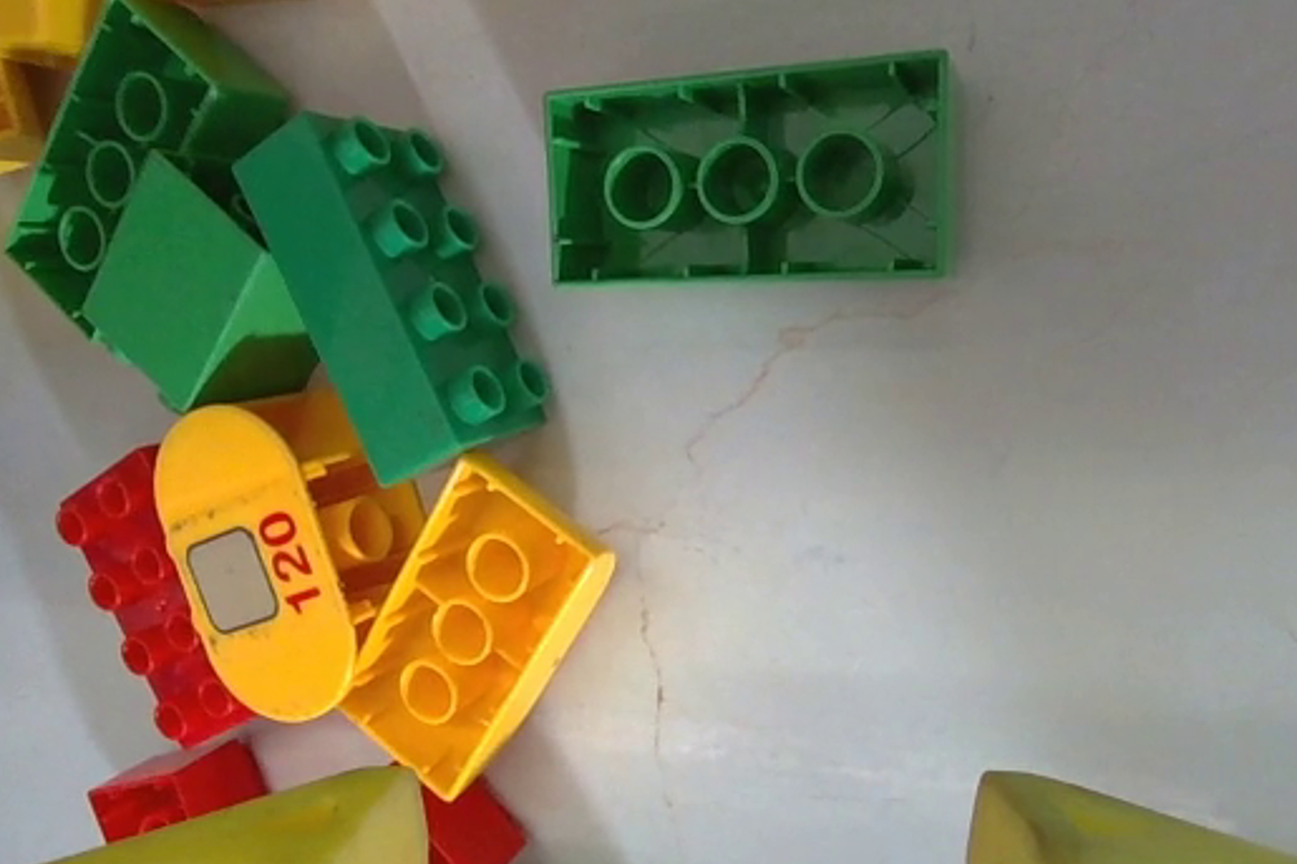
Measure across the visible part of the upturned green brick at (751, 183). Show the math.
Actual size ≈ 3.1 cm
Opposite edges: (748, 72), (755, 276)
Apparent size = sqrt((755 - 748)^2 + (276 - 72)^2) = 204 px
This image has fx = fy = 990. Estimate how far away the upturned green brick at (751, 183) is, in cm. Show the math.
Depth = focal length * actual size / apparent size = 990 * 3.1 / 204 = 15.0 cm
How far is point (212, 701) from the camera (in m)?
0.213
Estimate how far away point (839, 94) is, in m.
0.148
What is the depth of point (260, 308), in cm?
18.5
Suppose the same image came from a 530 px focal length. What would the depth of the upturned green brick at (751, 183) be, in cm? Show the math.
Depth = focal length * actual size / apparent size = 530 * 3.1 / 204 = 8.1 cm
